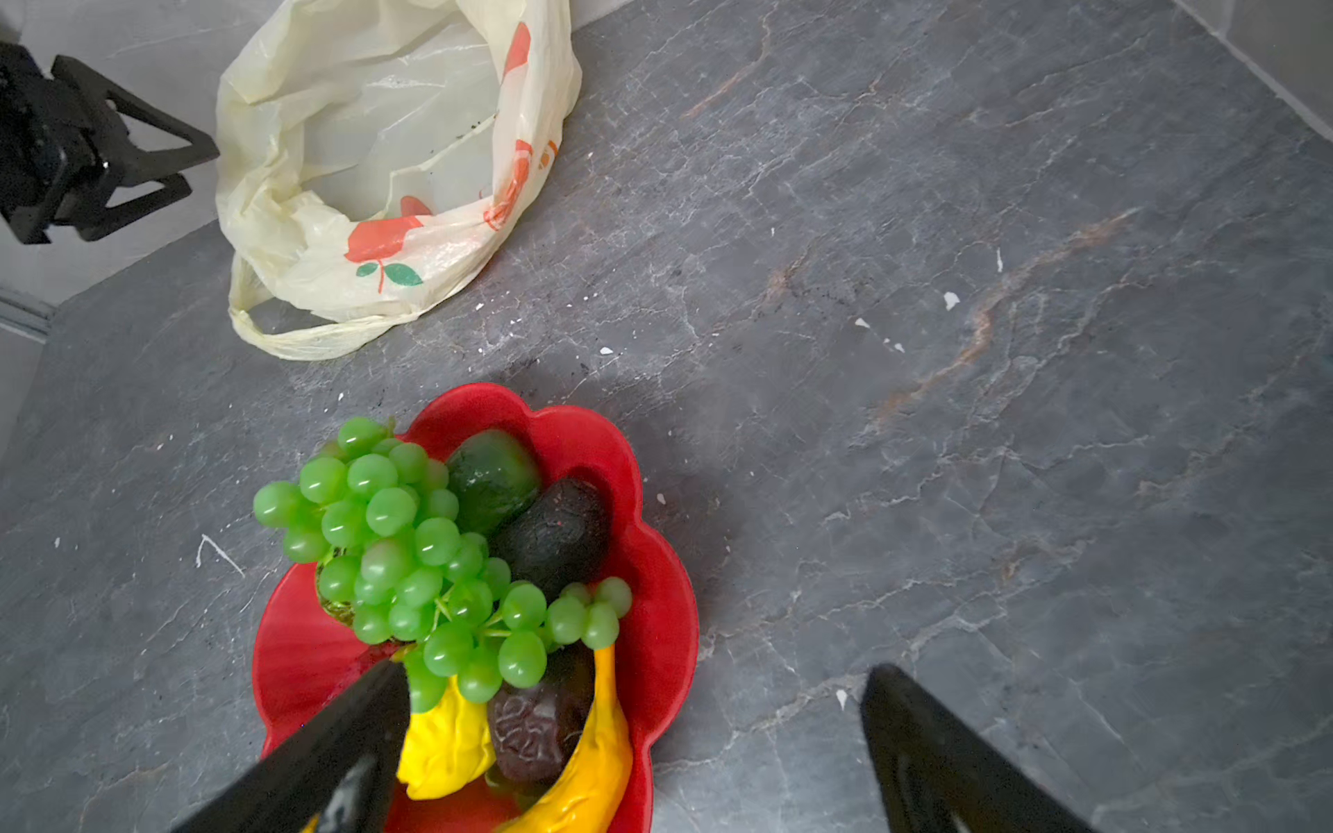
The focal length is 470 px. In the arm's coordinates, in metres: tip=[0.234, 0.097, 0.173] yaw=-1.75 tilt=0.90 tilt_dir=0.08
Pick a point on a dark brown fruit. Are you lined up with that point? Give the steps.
Dark brown fruit: pixel (539, 716)
Spot straight below the gripper: (733, 644)
Offset right in the image ≈ -0.080 m
Offset up in the image ≈ -0.025 m
Image right, in the arm's axes = (cos(yaw), sin(yaw)) = (cos(-1.75), sin(-1.75)) = (-0.178, -0.984)
Image up, in the arm's axes = (-sin(yaw), cos(yaw)) = (0.984, -0.178)
Move = offset right × image right + offset up × image up = -0.080 × (-0.178, -0.984) + (-0.025) × (0.984, -0.178) = (-0.010, 0.083) m
Target = tip + move = (0.234, 0.097) + (-0.010, 0.083) = (0.224, 0.180) m
Distance to move = √((-0.010)² + 0.083²) = 0.084 m
Lined up (within 0.02 m)? 0.084 ≥ 0.02, so no
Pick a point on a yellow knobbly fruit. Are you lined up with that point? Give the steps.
Yellow knobbly fruit: pixel (446, 747)
Spot straight below the gripper: (733, 644)
Offset right in the image ≈ -0.129 m
Offset up in the image ≈ -0.040 m
Image right, in the arm's axes = (cos(yaw), sin(yaw)) = (cos(-1.75), sin(-1.75)) = (-0.178, -0.984)
Image up, in the arm's axes = (-sin(yaw), cos(yaw)) = (0.984, -0.178)
Move = offset right × image right + offset up × image up = -0.129 × (-0.178, -0.984) + (-0.040) × (0.984, -0.178) = (-0.016, 0.134) m
Target = tip + move = (0.234, 0.097) + (-0.016, 0.134) = (0.218, 0.231) m
Distance to move = √((-0.016)² + 0.134²) = 0.135 m
Lined up (within 0.02 m)? 0.135 ≥ 0.02, so no
